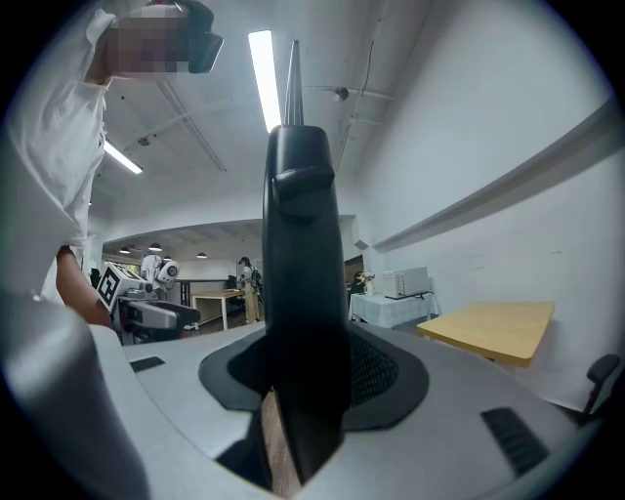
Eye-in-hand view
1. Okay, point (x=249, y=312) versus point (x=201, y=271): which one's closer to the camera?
point (x=249, y=312)
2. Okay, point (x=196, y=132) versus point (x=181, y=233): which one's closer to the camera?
point (x=196, y=132)
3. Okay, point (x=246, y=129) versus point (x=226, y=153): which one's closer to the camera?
point (x=246, y=129)
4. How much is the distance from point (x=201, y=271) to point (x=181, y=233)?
about 1.53 m
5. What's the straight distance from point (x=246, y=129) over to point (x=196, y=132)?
about 0.87 m
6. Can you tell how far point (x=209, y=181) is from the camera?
about 2.82 m
